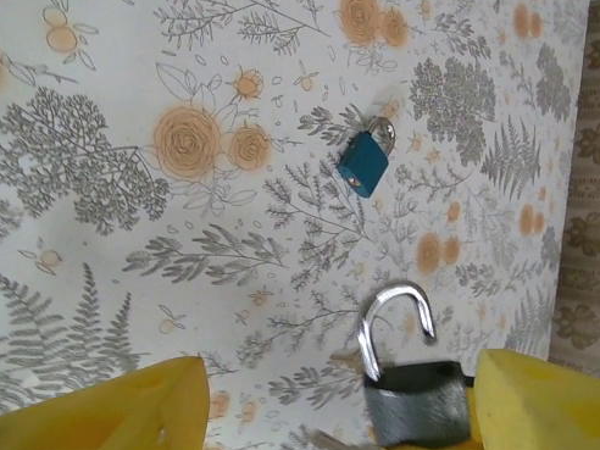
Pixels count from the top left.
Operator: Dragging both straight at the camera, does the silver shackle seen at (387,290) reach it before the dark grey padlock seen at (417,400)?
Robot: no
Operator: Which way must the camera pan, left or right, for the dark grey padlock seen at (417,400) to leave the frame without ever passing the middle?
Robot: left
